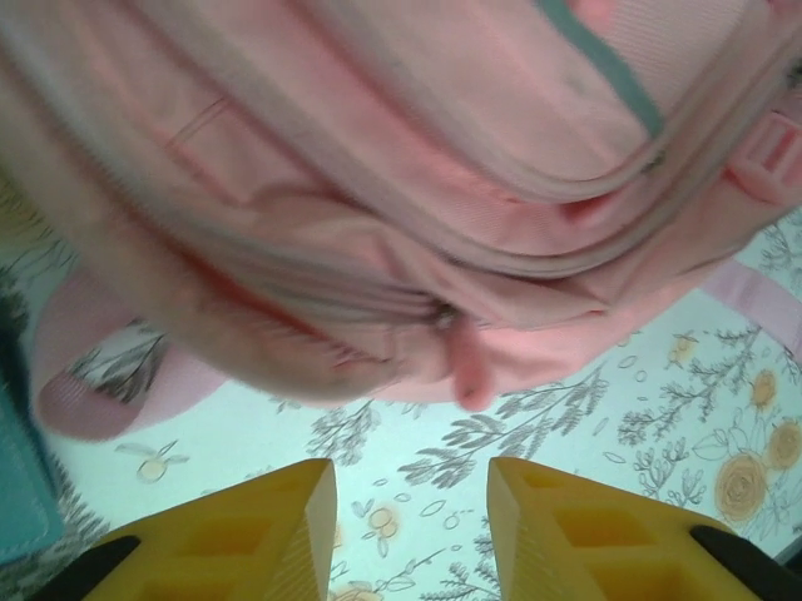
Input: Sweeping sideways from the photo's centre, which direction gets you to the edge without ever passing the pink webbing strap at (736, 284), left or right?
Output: left
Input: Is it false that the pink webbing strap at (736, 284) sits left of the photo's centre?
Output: yes
